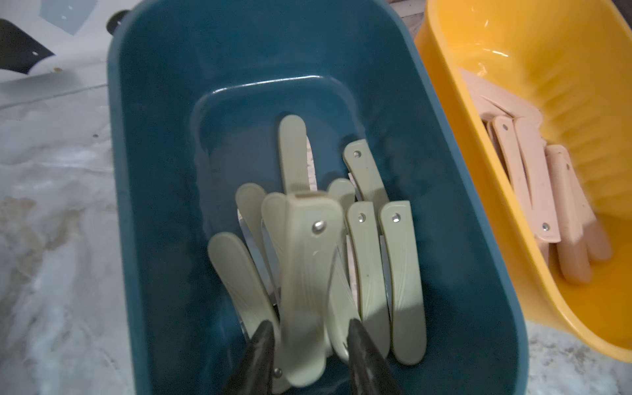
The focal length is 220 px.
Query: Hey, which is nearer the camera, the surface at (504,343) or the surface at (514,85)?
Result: The surface at (504,343)
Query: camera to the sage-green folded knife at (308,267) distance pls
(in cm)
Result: 10.5 centimeters
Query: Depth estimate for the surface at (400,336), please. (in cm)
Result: 12.3 centimeters
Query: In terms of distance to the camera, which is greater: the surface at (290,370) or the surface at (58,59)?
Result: The surface at (58,59)
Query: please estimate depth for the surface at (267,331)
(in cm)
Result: 8.6 centimeters
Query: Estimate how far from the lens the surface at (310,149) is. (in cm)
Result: 16.0 centimeters
